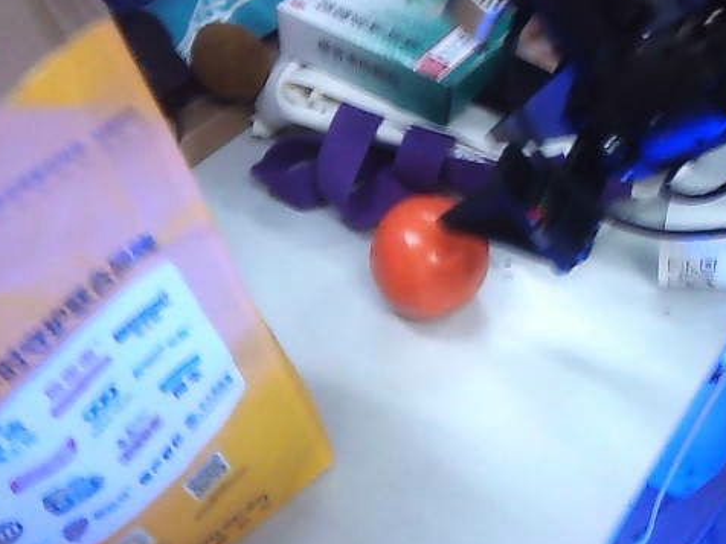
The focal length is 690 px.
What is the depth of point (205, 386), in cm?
27.6
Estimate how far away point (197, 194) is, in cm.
22.5
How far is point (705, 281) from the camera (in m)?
0.464
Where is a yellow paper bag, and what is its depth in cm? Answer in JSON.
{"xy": [107, 392], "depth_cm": 23.7}
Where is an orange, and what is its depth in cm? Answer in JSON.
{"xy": [429, 258], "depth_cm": 41.8}
